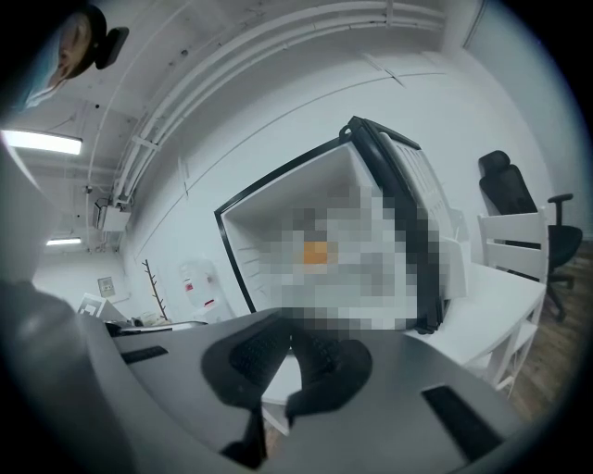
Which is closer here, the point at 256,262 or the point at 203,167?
the point at 256,262

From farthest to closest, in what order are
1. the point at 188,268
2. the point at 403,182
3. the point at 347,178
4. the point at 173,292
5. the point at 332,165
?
the point at 173,292 > the point at 188,268 > the point at 347,178 > the point at 332,165 > the point at 403,182

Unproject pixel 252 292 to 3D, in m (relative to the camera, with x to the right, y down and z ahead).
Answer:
(-0.110, 0.143, 0.354)

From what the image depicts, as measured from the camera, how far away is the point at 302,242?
0.515 meters

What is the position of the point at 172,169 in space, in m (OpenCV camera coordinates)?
(-1.626, -0.926, 1.428)

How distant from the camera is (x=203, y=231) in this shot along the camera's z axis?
4.100 feet

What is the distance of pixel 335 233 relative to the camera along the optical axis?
47.3cm

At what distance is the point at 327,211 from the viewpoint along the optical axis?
1.562 ft

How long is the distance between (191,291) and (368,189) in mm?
1476

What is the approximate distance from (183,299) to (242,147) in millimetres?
1796

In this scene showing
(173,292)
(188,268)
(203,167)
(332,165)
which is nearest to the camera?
(332,165)

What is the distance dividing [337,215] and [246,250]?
318mm

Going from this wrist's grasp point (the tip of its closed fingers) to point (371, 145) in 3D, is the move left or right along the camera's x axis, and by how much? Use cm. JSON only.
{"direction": "right", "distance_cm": 15.3}

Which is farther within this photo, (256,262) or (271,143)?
(271,143)

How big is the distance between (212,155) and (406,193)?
164.4 cm

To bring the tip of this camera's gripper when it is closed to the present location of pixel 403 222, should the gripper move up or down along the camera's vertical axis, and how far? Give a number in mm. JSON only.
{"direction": "up", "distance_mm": 82}

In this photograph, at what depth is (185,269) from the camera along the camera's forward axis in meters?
1.093

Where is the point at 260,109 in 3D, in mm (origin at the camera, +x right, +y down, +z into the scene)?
(-311, -1222, 1034)

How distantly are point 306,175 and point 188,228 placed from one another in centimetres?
155.2

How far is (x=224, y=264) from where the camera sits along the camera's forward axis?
1.180m

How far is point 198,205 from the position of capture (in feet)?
4.191

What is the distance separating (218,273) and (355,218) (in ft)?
4.136

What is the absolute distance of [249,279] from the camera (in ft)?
1.196

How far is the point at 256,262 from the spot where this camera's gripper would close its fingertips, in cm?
33.3

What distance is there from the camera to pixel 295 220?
1.692ft

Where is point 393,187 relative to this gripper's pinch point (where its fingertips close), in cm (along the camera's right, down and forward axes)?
(18.4, -14.4, 10.5)
